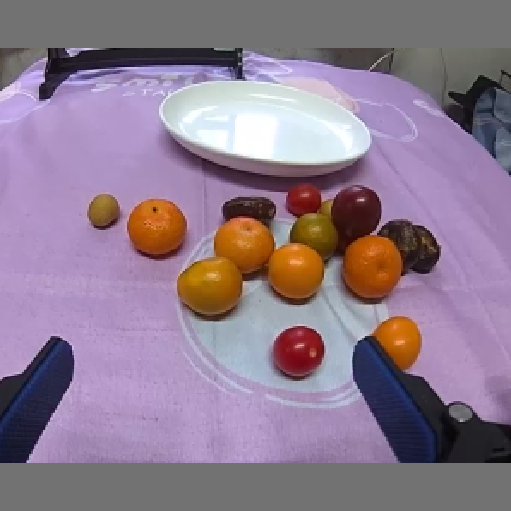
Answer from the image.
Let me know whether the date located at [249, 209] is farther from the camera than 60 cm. No
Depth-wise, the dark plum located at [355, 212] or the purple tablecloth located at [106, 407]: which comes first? The purple tablecloth
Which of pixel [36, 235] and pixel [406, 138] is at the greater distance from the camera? Pixel [406, 138]
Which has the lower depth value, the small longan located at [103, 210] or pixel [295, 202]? The small longan located at [103, 210]
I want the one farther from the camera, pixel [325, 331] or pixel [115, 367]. Pixel [325, 331]
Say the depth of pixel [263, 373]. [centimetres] 19.6 cm
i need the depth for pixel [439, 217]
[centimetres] 34.0 cm
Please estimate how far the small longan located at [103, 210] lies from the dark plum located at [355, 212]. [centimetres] 19.7 cm
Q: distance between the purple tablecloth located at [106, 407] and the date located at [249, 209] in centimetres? 17.2 cm
